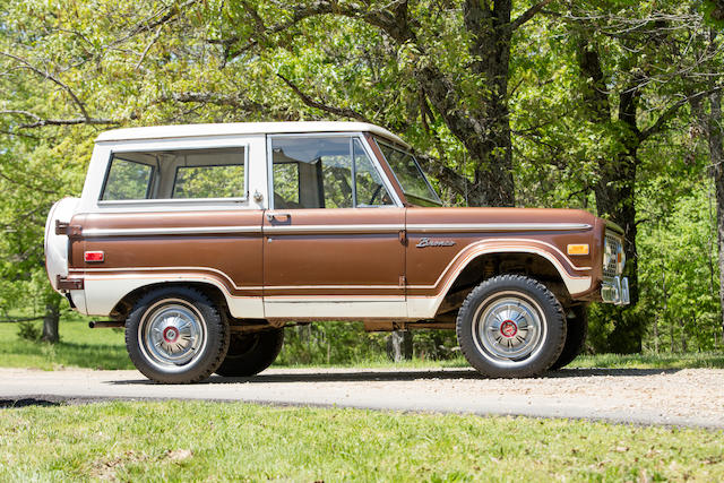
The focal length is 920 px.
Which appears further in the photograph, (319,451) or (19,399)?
(19,399)

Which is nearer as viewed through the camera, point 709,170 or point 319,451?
point 319,451

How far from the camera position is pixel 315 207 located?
8977 mm

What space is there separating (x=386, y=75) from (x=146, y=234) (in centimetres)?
598

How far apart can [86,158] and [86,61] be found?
10.3 feet

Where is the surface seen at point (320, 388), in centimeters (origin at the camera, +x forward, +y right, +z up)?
(824, -37, -131)

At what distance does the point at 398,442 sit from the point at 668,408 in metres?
2.24

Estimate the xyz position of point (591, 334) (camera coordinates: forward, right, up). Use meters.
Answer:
(18.25, 4.53, -1.83)

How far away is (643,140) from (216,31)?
10742 millimetres

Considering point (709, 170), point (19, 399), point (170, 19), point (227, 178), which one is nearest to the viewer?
point (19, 399)

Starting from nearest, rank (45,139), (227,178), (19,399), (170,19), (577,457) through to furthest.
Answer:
1. (577,457)
2. (19,399)
3. (227,178)
4. (170,19)
5. (45,139)

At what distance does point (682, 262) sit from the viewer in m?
40.0

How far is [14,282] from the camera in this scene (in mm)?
27969

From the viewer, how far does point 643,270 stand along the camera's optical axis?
3875 cm

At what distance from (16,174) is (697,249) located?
27.6 metres

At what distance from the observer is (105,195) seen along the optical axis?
927 centimetres

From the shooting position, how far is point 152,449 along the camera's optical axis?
505 cm

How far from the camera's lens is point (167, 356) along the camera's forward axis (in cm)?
898

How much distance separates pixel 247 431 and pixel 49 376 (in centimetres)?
722

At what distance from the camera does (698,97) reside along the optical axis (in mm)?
15141

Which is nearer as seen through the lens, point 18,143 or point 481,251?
point 481,251

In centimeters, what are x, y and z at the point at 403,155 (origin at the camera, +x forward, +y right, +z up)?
(948, 42, 88)

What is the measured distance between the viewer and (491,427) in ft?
17.9
